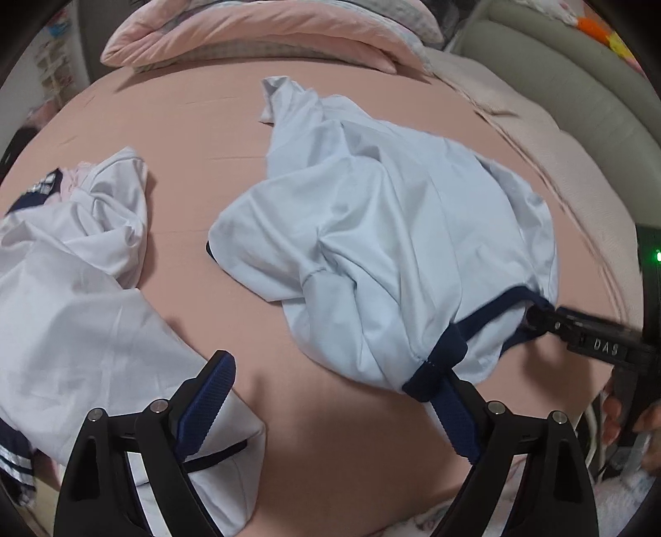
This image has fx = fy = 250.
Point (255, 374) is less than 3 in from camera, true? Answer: No.
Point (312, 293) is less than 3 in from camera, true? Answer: No.
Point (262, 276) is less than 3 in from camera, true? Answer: No.
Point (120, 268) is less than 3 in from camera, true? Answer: No.
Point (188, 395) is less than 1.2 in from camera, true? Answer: No.
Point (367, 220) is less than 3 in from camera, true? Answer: No.
